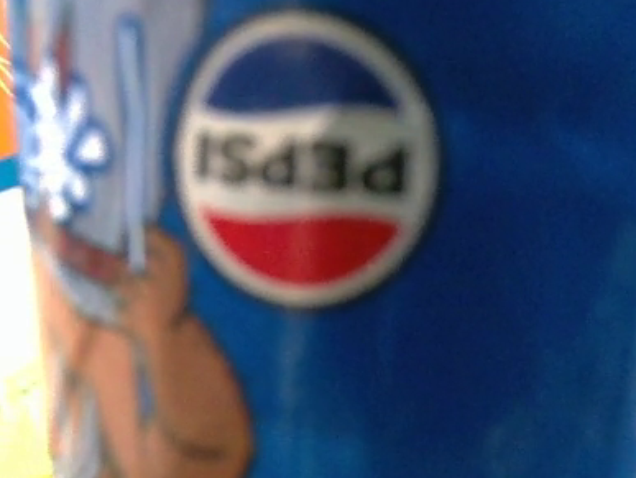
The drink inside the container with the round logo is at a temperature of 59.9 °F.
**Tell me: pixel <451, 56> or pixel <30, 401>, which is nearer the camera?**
pixel <451, 56>

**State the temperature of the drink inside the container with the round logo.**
The drink is at 59.9 °F.

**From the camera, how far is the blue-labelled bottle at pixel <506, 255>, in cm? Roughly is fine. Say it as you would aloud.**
five centimetres

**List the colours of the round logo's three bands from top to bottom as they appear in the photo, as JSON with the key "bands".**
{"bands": ["blue", "white", "red"]}

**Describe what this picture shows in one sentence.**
A blurry close-up shows a blue surface with an upside-down round Pepsi logo and part of an illustrated figure on the left.

